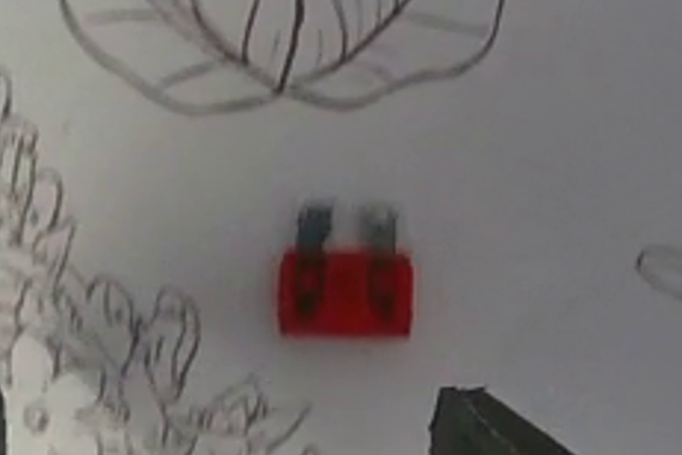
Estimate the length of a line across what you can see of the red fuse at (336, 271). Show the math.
True size: about 1.8 cm
Endpoints: (281, 271), (411, 271)
Apparent size = 411 - 281 = 130 px
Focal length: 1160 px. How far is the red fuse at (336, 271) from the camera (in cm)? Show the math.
Distance from the camera = focal length * true size / apparent size = 1160 * 1.8 / 130 = 16.1 cm
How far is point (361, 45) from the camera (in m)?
0.158
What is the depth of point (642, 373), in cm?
16.8
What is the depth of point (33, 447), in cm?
17.2
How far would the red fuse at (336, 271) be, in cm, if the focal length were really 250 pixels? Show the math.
Distance from the camera = focal length * true size / apparent size = 250 * 1.8 / 130 = 3.5 cm
